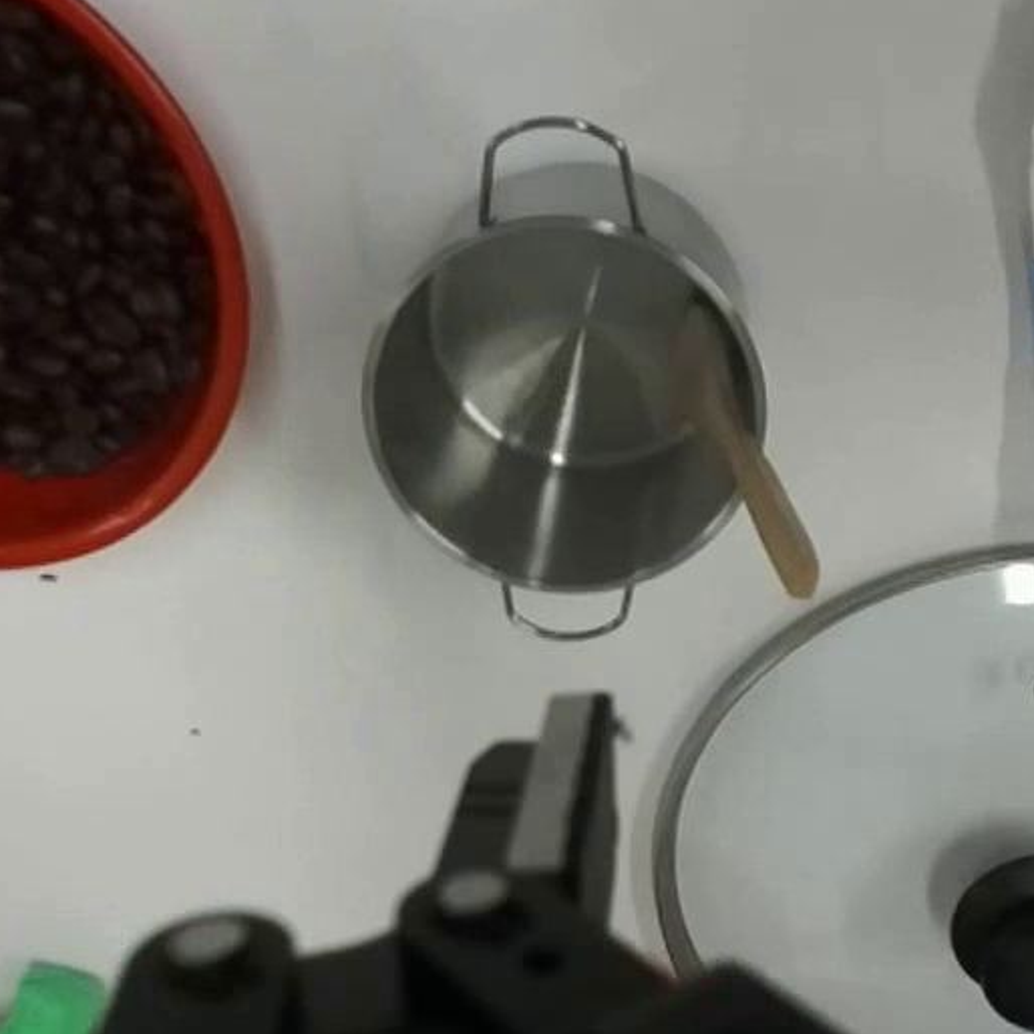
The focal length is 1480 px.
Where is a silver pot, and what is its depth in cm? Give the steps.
Position in the image: (548, 467)
Endpoints: (414, 521), (711, 229)
Apparent size = √((711 − 414)² + (521 − 229)²) = 417 px
Real size ≈ 10.8 cm
Distance = focal length × real size ÷ apparent size = 1480 × 10.8 ÷ 417 = 38.3 cm
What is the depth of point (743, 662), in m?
0.463
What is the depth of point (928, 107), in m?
0.375
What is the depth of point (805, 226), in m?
0.392
